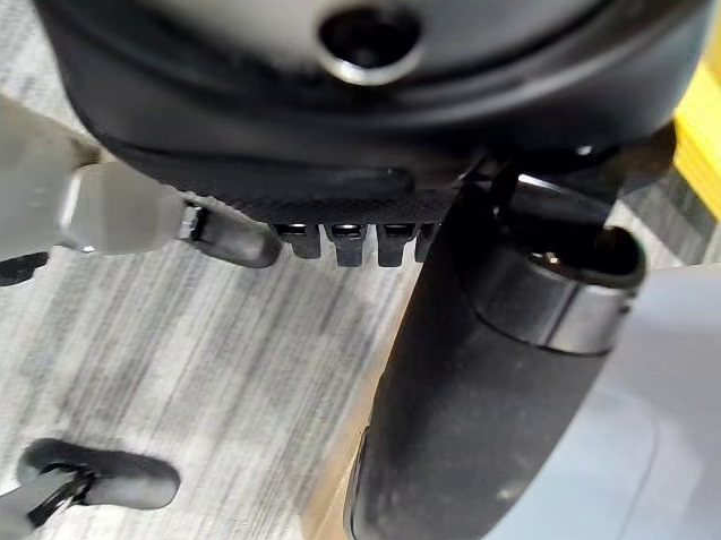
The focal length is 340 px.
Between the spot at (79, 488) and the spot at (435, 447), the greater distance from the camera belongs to the spot at (79, 488).
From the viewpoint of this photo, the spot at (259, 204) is 8.9 centimetres away.
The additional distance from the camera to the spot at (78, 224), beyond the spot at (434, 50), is 17.6 centimetres.
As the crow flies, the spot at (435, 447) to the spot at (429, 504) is 1.9 centimetres.
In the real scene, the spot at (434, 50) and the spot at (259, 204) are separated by 5.8 centimetres, point to point.
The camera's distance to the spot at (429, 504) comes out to 8.0 centimetres.
